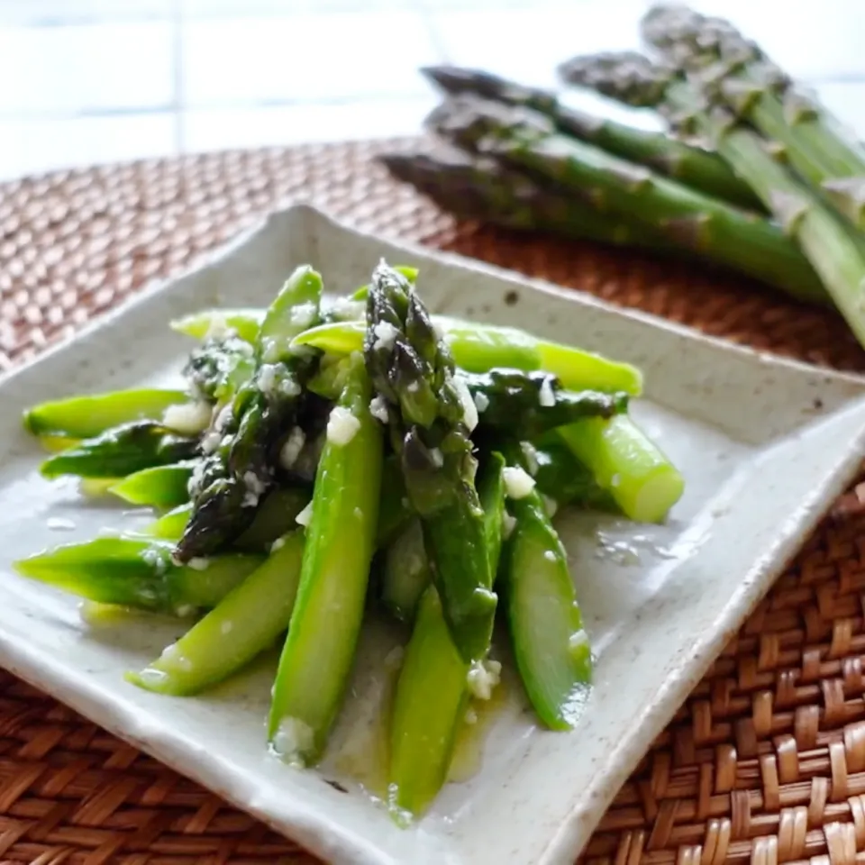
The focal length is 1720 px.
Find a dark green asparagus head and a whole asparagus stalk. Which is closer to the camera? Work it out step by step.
Dark green asparagus head: pixel (418, 391), depth ~ 27.6 cm
Whole asparagus stalk: pixel (628, 191), depth ~ 41.2 cm
Compare the depths: 27.6 < 41.2
Closer to the camera: dark green asparagus head
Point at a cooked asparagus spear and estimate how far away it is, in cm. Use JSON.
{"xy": [329, 578], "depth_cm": 27.1}
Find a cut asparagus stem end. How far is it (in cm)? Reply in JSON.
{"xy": [424, 712], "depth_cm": 26.3}
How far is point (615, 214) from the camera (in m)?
0.420
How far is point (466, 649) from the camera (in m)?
0.267
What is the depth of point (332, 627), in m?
0.269
